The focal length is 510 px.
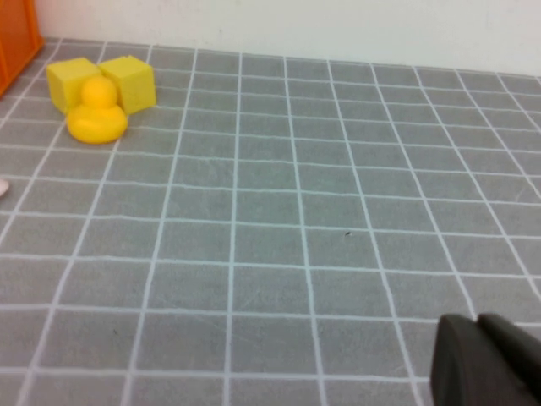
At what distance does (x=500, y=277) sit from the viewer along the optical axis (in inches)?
13.82

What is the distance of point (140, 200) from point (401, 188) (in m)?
0.205

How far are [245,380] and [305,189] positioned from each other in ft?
0.570

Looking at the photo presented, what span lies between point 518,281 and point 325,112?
236mm

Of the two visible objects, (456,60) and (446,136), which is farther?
(456,60)

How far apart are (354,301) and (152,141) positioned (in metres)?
0.215

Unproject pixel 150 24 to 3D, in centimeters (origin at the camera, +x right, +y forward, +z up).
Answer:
(-12.5, 54.6, 20.1)

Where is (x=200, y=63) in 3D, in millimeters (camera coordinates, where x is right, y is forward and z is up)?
(-72, 542, 159)

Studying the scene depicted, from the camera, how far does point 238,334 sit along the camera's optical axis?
0.953 feet

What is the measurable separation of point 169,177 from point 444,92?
0.331 m

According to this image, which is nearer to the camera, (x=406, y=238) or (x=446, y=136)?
(x=406, y=238)

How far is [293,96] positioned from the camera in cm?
51.3

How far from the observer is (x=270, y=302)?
1.021 feet

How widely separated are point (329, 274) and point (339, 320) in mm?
37

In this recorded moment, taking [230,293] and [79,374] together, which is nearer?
[79,374]

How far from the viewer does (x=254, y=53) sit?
0.575 metres

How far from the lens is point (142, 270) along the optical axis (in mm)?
318

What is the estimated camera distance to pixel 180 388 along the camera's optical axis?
26.2 cm

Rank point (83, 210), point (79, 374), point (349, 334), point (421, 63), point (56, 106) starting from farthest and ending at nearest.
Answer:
point (421, 63) > point (56, 106) > point (83, 210) > point (349, 334) > point (79, 374)

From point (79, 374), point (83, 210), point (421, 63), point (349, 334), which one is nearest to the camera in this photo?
point (79, 374)

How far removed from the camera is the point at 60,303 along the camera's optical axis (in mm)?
293

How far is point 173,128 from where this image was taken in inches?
17.44

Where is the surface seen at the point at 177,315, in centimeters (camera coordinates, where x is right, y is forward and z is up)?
(-5.3, 29.6, -5.8)
